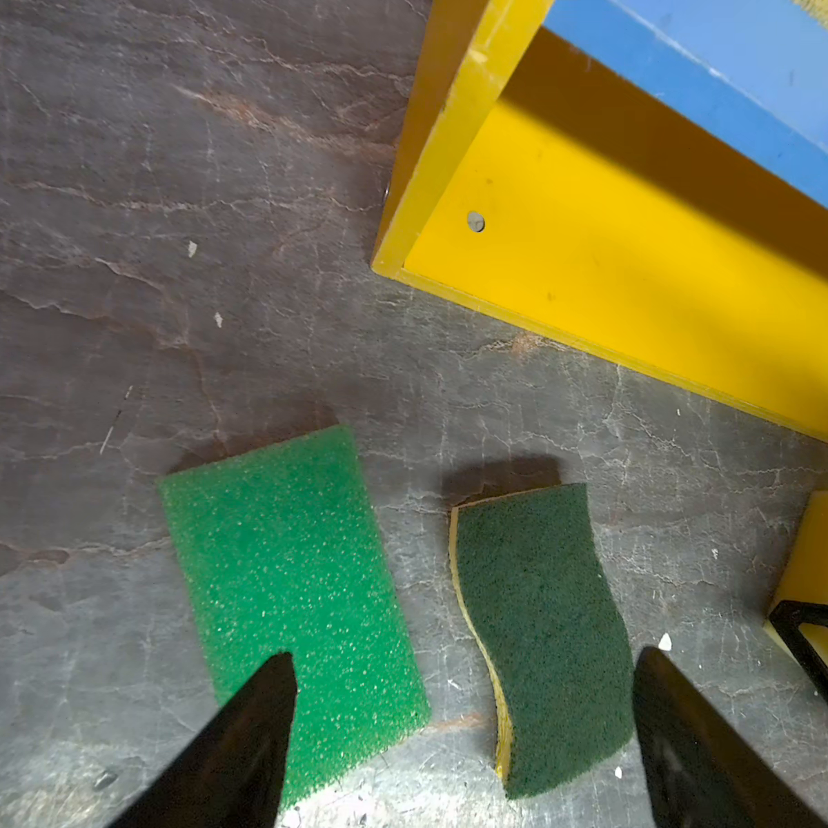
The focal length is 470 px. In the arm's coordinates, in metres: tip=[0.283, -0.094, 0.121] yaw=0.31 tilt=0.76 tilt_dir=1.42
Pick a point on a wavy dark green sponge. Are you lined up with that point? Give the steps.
Wavy dark green sponge: pixel (545, 631)
Going straight down, the gripper lands at: (371, 597)
Offset right in the picture ≈ 0.073 m
Offset up in the picture ≈ -0.017 m
Picture right, in the arm's axes = (cos(yaw), sin(yaw)) = (cos(0.31), sin(0.31)) = (0.952, 0.305)
Picture up, in the arm's axes = (-sin(yaw), cos(yaw)) = (-0.305, 0.952)
Move = offset right * picture right + offset up * picture up = 0.073 * (0.952, 0.305) + (-0.017) * (-0.305, 0.952) = (0.075, 0.006) m
New position = tip + move = (0.283, -0.094) + (0.075, 0.006) = (0.358, -0.088) m
Distance to move = sqrt(0.075^2 + 0.006^2) = 0.075 m
Lined up (within 0.02 m)? 0.075 >= 0.02, so no
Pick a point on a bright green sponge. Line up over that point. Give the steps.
Bright green sponge: pixel (294, 595)
Going straight down, the gripper lands at: (371, 597)
Offset right in the picture ≈ -0.028 m
Offset up in the picture ≈ 0.003 m
Picture right, in the arm's axes = (cos(yaw), sin(yaw)) = (cos(0.31), sin(0.31)) = (0.952, 0.305)
Picture up, in the arm's axes = (-sin(yaw), cos(yaw)) = (-0.305, 0.952)
Move = offset right * picture right + offset up * picture up = -0.028 * (0.952, 0.305) + 0.003 * (-0.305, 0.952) = (-0.028, -0.006) m
New position = tip + move = (0.283, -0.094) + (-0.028, -0.006) = (0.255, -0.100) m
Distance to move = sqrt((-0.028)^2 + (-0.006)^2) = 0.029 m
Lined up before moving (within 0.02 m)? 0.029 >= 0.02, so no
